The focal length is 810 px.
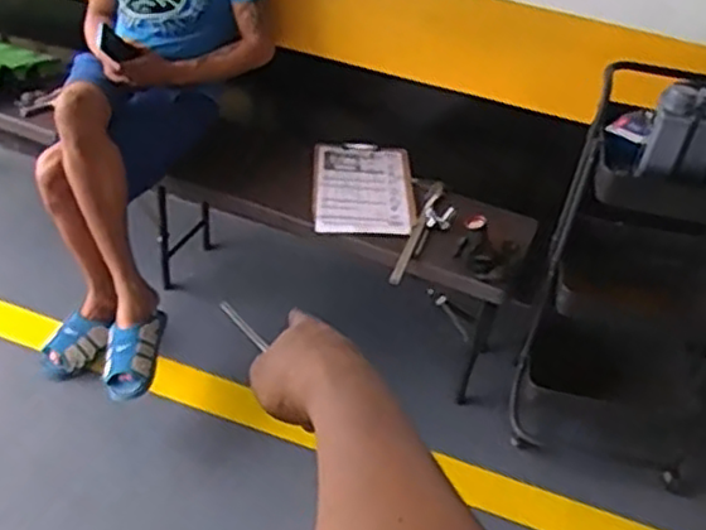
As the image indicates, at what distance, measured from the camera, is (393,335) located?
6.526ft

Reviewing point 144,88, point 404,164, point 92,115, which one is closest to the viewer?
point 92,115

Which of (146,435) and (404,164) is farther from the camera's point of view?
(404,164)

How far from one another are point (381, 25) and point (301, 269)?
25.39 inches

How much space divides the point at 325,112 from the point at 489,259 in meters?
0.758

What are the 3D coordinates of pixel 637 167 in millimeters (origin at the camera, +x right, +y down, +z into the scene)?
(509, -175, 1440)

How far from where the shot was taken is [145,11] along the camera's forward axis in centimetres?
172.0

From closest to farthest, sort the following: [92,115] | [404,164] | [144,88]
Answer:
[92,115] < [144,88] < [404,164]

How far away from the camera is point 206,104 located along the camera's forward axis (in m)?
1.753

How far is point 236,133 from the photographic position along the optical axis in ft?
7.062

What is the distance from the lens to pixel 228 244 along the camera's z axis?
2110mm

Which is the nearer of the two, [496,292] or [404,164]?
[496,292]

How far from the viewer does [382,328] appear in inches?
79.06

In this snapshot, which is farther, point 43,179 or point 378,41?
point 378,41

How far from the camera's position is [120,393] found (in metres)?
1.639

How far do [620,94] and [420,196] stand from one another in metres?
0.484

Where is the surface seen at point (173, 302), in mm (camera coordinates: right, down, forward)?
(-453, 94, 2030)

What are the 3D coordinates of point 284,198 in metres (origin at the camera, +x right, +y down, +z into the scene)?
(-0.193, -0.186, 2.259)

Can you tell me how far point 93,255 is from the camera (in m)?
1.685

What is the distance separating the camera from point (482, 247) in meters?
1.660

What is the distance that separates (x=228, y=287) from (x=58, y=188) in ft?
2.049

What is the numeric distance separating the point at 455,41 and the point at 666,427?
959 millimetres

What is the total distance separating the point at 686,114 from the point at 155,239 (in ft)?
3.799
